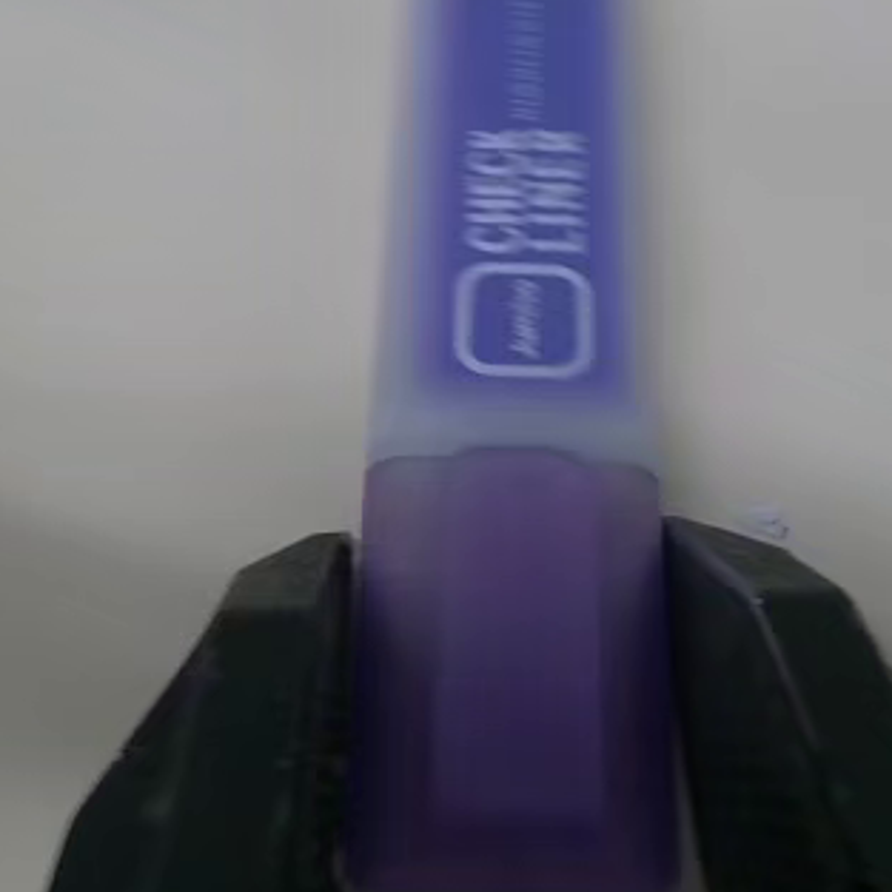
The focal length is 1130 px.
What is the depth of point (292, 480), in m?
0.110
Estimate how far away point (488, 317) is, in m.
0.106
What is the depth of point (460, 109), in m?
0.115
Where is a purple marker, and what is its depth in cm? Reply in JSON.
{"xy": [511, 762], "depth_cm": 8.3}
